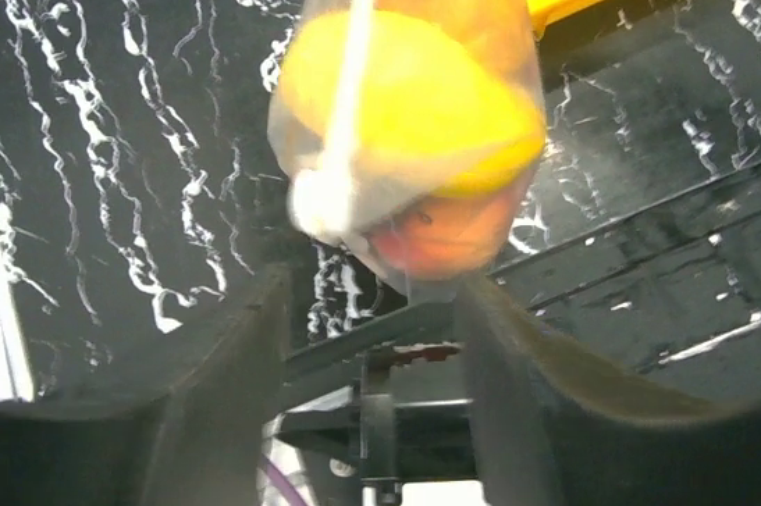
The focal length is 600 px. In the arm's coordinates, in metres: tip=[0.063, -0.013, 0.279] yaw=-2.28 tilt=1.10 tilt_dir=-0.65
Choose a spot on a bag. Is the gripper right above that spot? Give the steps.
Bag: pixel (412, 100)
Spot straight below the gripper: (422, 312)
Gap right in the picture ≈ 0.007 m
Gap up in the picture ≈ 0.073 m
Picture right, in the arm's axes = (cos(yaw), sin(yaw)) = (cos(-2.28), sin(-2.28)) = (-0.651, -0.759)
Picture up, in the arm's axes = (-sin(yaw), cos(yaw)) = (0.759, -0.651)
Move = gap right * picture right + gap up * picture up = 0.007 * (-0.651, -0.759) + 0.073 * (0.759, -0.651) = (0.051, -0.053) m
Goal = tip + move = (0.063, -0.013) + (0.051, -0.053) = (0.114, -0.066) m
Distance to move = sqrt(0.051^2 + (-0.053)^2) = 0.074 m
Lined up (within 0.02 m)? 0.074 >= 0.02, so no
